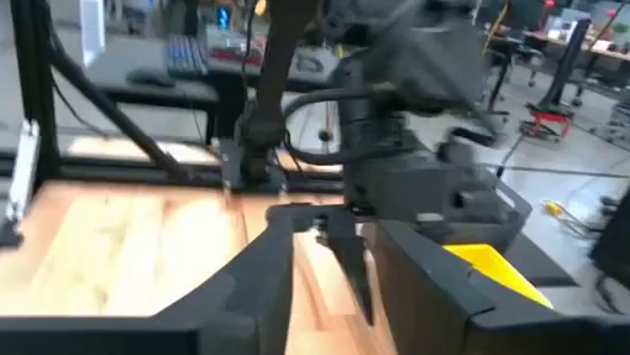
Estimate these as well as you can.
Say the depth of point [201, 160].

About 81.7 cm

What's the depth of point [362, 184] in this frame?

About 31.1 cm

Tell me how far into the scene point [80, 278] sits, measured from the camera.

About 50.1 cm

